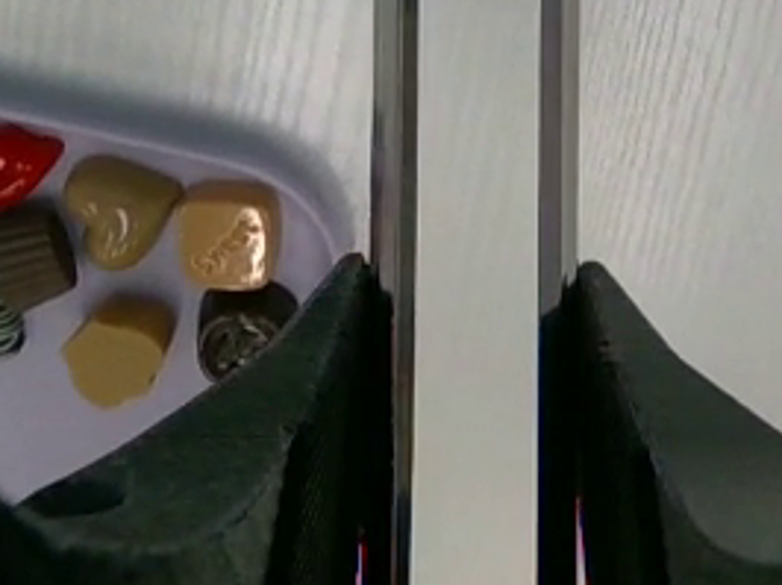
how wide the tan chocolate located at (x=122, y=198) is? Use millimetres. Answer: 26mm
